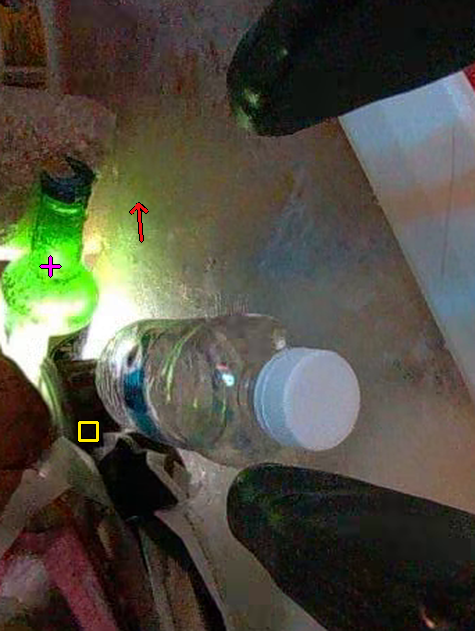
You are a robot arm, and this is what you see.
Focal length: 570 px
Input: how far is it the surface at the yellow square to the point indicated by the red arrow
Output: 5.3 in
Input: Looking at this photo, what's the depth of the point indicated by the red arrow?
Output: 12.8 in
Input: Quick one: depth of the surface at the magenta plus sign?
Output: 14.6 in
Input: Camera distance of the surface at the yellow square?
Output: 12.8 in
